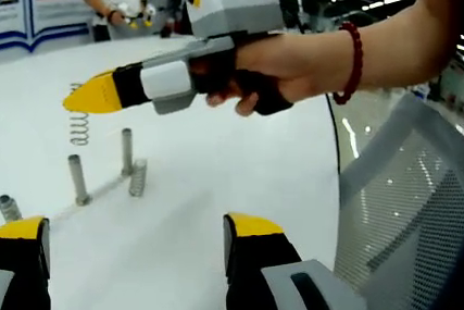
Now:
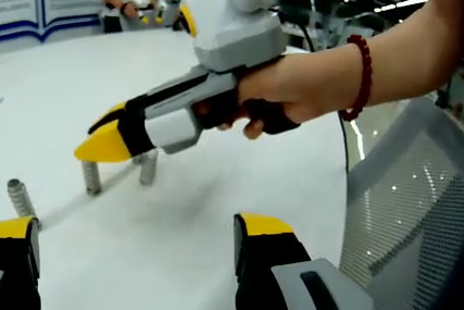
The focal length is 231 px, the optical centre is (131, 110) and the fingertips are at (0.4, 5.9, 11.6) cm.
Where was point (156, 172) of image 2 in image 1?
[146, 182]
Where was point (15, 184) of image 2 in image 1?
[6, 200]
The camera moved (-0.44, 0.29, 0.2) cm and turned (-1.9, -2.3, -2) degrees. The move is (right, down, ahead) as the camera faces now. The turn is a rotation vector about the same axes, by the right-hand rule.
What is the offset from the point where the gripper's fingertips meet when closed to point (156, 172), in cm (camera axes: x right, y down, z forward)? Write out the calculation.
Same point in image 1: (146, 182)
Lens distortion: small
Without the rotation = (146, 182) rotated by (1.9, 2.3, 2) degrees = (153, 175)
Parallax in x = 153 - 156 = -3 px, too small to triangulate
Estimated depth: about 25.4 cm
Right of the camera: about 2.8 cm
Down from the camera: about 7.0 cm
From the fingertips = (right, down, depth) - fingertips = (2.8, 7.0, 25.4) - (0.4, 5.9, 11.6) = (2.4, 1.1, 13.8) cm
Between the fingers? no
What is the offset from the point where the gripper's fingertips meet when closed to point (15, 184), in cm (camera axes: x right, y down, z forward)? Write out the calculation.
Same point in image 1: (6, 200)
Lens distortion: too large to triangulate
Estimated depth: about 15.4 cm
Right of the camera: about -8.9 cm
Down from the camera: about 5.7 cm
From the fingertips = (right, down, depth) - fingertips = (-8.9, 5.7, 15.4) - (0.4, 5.9, 11.6) = (-9.3, -0.2, 3.8) cm
Between the fingers? no
